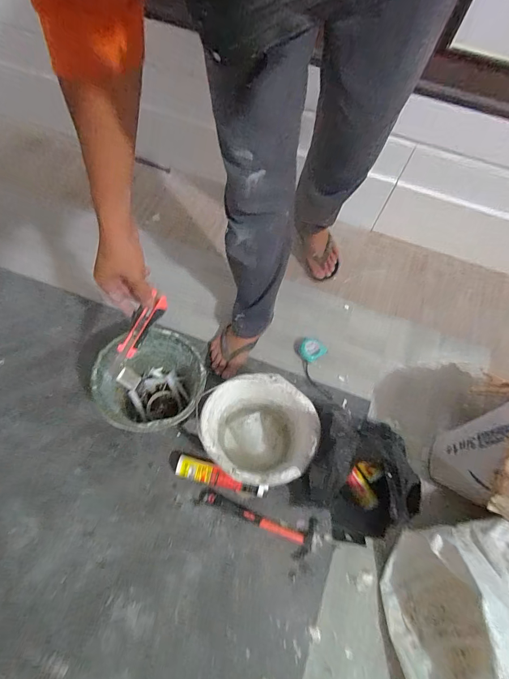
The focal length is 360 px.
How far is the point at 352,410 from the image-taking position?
0.974m

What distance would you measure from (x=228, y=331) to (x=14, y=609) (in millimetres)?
811

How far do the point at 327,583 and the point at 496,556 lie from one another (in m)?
0.343

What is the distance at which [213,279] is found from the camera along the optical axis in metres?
1.162

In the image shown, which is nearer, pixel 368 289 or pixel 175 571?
pixel 175 571

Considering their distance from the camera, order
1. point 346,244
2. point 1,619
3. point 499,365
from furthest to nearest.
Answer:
point 346,244 → point 499,365 → point 1,619

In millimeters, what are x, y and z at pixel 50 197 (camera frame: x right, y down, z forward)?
(-748, -505, 1336)

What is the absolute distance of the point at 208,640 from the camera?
66.6cm

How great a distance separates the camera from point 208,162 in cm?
130.4

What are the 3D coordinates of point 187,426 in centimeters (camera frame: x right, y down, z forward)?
(-17.5, 22.9, 88.9)

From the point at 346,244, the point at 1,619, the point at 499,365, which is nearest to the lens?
the point at 1,619

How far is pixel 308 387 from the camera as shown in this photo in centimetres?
100.8

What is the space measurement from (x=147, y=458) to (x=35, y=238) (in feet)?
3.000

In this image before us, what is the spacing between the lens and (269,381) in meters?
0.820

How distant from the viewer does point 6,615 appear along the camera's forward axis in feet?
2.105

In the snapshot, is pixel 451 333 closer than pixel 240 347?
No

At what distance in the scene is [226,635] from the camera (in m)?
0.676

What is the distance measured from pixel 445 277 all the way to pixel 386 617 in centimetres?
101.4

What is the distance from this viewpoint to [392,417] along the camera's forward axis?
0.986 meters

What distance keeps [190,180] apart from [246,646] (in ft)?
4.456

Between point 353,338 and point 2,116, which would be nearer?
point 353,338

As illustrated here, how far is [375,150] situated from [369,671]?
104.1cm

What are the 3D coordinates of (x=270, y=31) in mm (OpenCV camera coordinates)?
(9, -192, 257)
